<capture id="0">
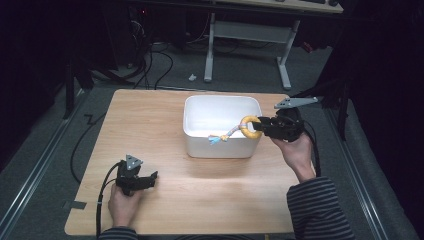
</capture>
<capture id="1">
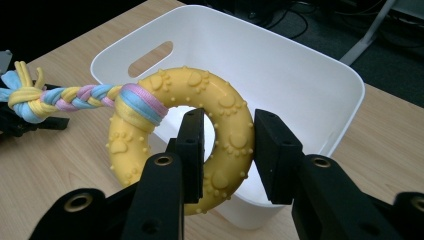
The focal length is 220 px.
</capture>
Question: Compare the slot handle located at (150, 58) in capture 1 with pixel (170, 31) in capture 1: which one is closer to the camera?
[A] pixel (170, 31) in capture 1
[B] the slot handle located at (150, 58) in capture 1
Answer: A

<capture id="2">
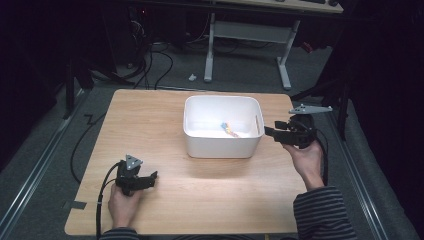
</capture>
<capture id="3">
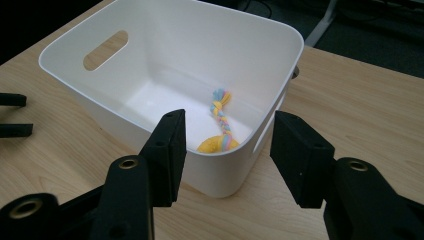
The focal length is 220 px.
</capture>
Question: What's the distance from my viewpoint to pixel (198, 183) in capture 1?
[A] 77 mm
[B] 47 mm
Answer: A

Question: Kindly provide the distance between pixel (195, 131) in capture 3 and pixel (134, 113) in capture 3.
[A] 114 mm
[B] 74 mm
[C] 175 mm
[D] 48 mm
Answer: A

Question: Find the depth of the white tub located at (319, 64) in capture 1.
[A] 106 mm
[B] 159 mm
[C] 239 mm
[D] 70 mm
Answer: C

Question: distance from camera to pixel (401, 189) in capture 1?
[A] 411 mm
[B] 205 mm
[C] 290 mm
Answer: C

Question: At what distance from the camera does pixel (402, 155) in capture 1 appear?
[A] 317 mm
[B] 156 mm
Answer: A

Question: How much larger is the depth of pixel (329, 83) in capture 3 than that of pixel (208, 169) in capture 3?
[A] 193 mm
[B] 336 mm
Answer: A

